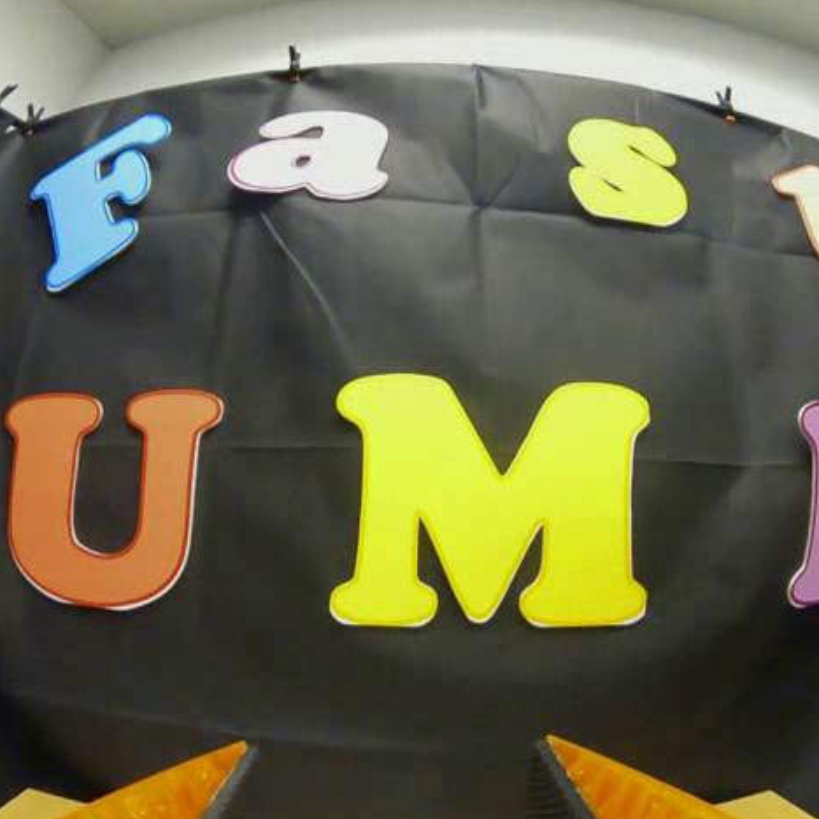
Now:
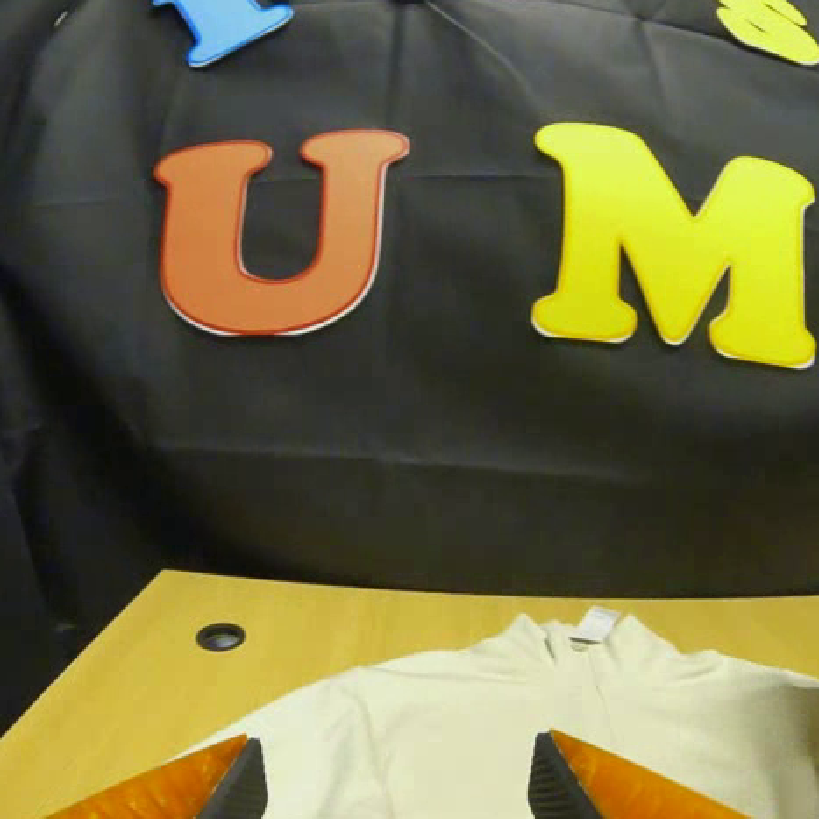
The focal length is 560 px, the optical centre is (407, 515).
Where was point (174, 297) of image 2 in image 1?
[19, 557]
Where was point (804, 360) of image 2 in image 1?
[632, 615]
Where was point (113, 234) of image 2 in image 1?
out of view
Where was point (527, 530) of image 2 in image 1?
[343, 798]
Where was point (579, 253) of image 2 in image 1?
[376, 534]
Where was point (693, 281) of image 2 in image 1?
[500, 550]
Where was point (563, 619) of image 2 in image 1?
out of view
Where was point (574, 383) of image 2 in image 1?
[380, 662]
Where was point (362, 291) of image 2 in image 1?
[175, 574]
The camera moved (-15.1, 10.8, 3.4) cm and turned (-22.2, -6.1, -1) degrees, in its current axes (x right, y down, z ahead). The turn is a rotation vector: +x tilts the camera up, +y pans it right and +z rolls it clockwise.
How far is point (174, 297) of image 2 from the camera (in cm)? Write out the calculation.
Same point in image 1: (19, 557)
Lens distortion: too large to triangulate
Estimated depth ≈ 59.1 cm
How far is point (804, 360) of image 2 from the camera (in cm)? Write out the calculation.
Same point in image 1: (632, 615)
Lens distortion: too large to triangulate
Estimated depth ≈ 51.4 cm
